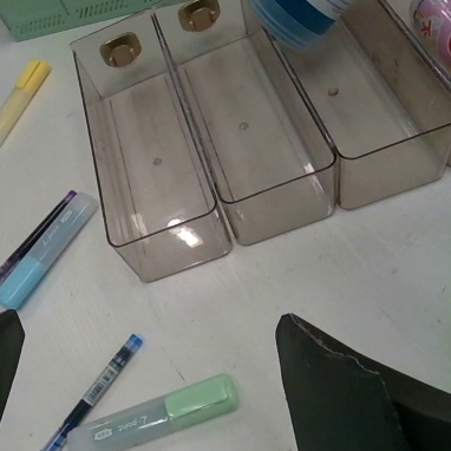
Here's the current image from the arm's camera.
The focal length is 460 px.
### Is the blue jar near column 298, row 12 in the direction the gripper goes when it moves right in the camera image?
yes

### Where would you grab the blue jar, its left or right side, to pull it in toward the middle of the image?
left

